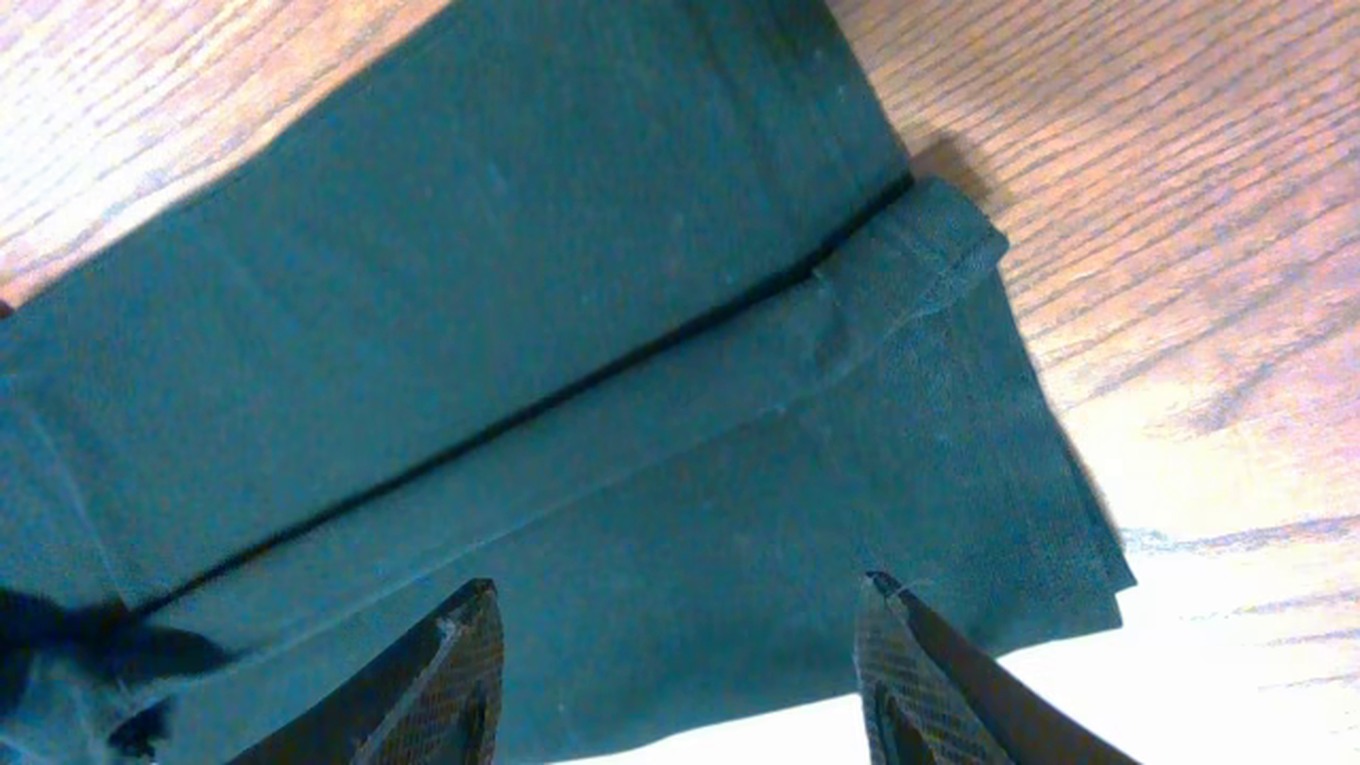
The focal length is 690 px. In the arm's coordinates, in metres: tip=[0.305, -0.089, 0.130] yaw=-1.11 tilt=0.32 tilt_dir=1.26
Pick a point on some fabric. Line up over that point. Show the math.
Fabric: at (564, 338)
Going straight down, the gripper lands at: (774, 398)
Offset right in the picture ≈ -0.075 m
Offset up in the picture ≈ 0.017 m
Picture right, in the arm's axes = (cos(yaw), sin(yaw)) = (cos(-1.11), sin(-1.11)) = (0.445, -0.896)
Picture up, in the arm's axes = (-sin(yaw), cos(yaw)) = (0.896, 0.445)
Move = offset right × picture right + offset up × picture up = -0.075 × (0.445, -0.896) + 0.017 × (0.896, 0.445) = (-0.018, 0.075) m
Goal = tip + move = (0.305, -0.089) + (-0.018, 0.075) = (0.287, -0.014) m
Length of the move = √((-0.018)² + 0.075²) = 0.077 m
Lined up to begin with (within 0.02 m)? 0.077 ≥ 0.02, so no
